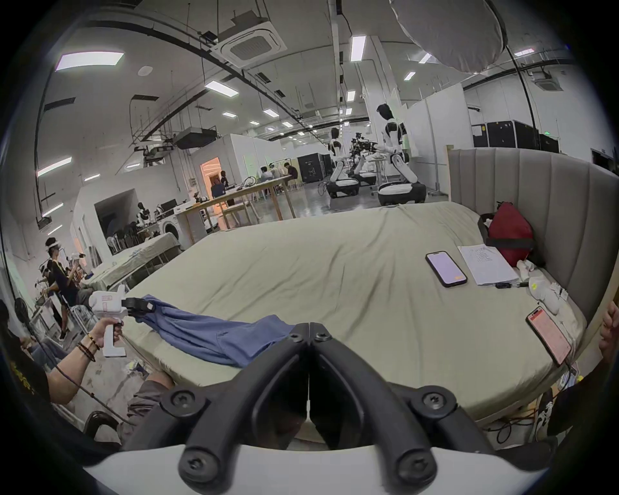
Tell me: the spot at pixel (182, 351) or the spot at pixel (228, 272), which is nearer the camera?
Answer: The spot at pixel (182, 351)
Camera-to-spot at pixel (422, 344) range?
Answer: ~27.8 centimeters
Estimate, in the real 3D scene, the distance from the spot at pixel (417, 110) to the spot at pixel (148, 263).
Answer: ~486.0 centimeters
